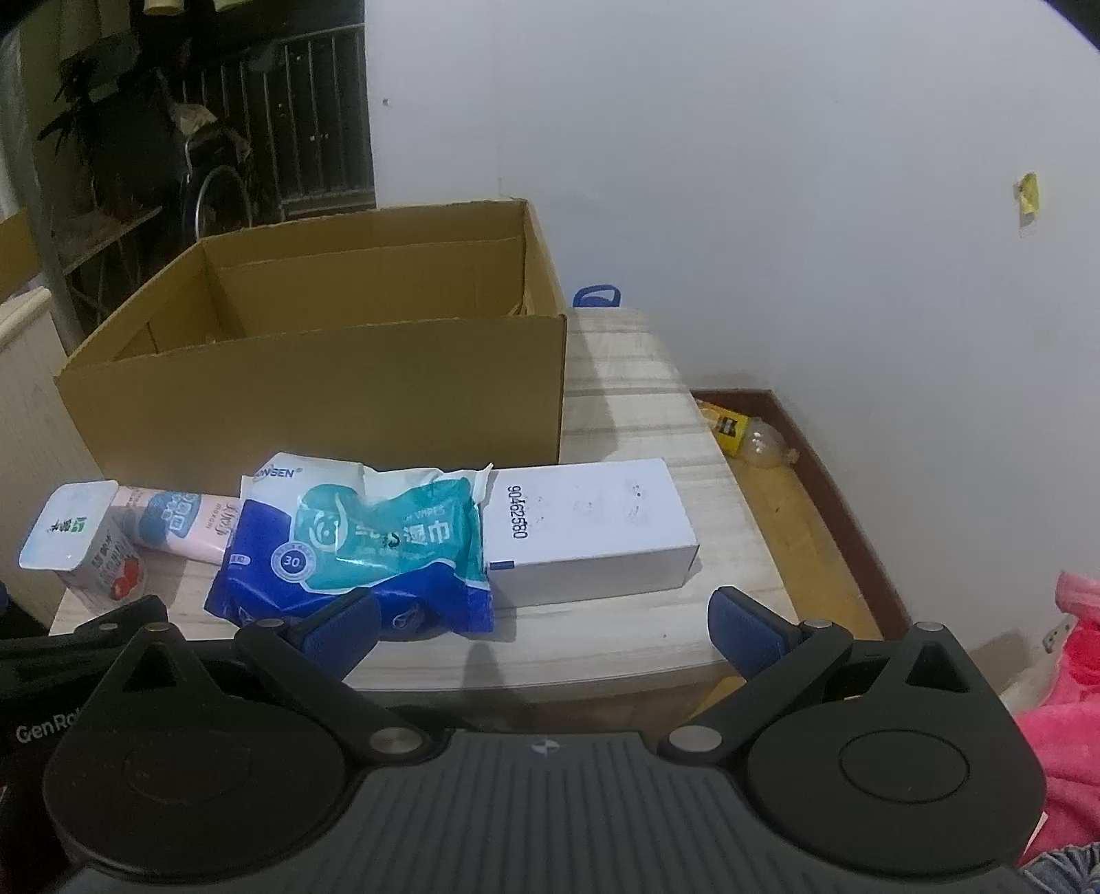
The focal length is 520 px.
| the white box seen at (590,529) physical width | 67 mm |
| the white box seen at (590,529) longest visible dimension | 95 mm |
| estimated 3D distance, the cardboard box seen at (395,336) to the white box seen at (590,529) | 121 mm |
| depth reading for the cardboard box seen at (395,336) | 212 mm |
